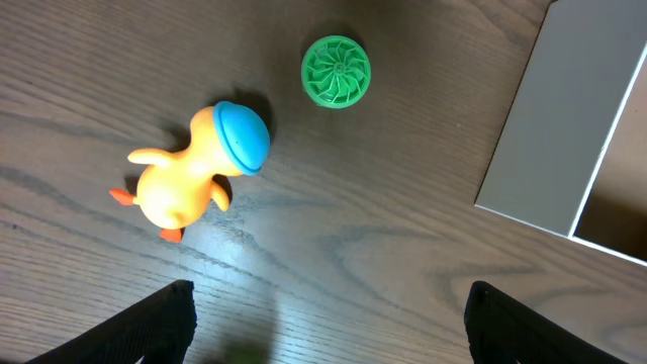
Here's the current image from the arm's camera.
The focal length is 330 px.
### What's the distance from my viewpoint to the surface at (569,298)?
Roughly 32.6 centimetres from the viewpoint.

### How far from the surface at (299,158) is the surface at (584,287)?
approx 31.3 centimetres

### how far away is the surface at (374,81) from the camera in this shot
I'd estimate 26.8 centimetres.

### How far off is the surface at (93,95) from whoever took this picture?
24.0 centimetres from the camera.

### Which is the far one, the surface at (382,127) or the surface at (584,287)?
The more distant is the surface at (584,287).

### please estimate depth for the surface at (299,158)
It's 26.9 centimetres away.

### how far apart the surface at (569,298) and the surface at (374,81)
approx 29.1 centimetres

